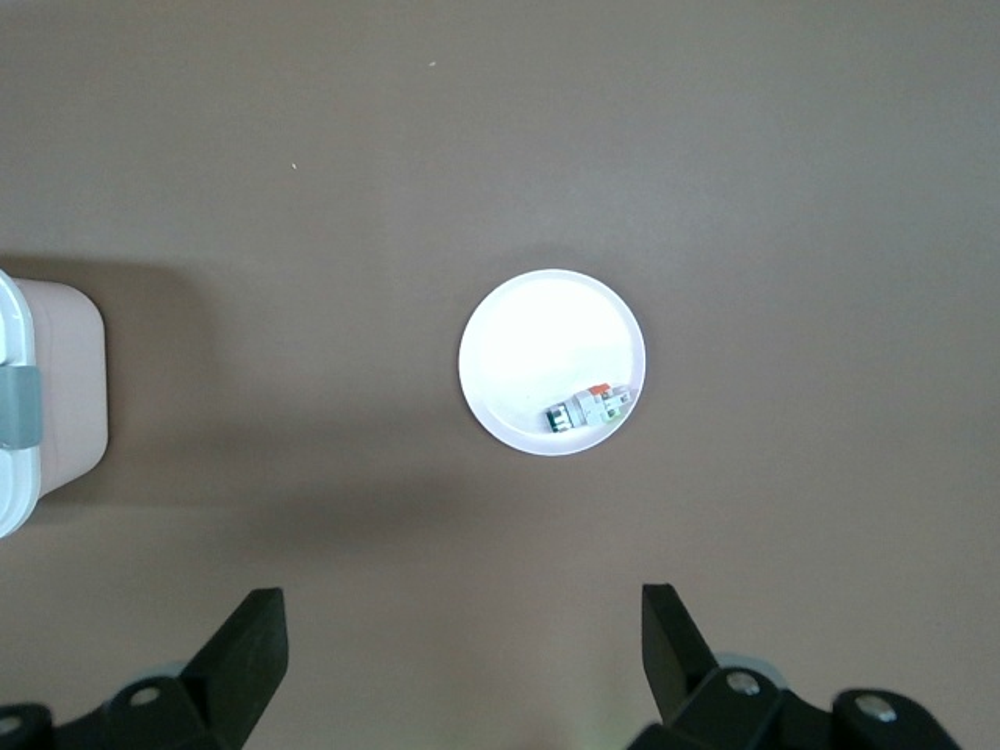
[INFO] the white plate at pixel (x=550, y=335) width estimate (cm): 18
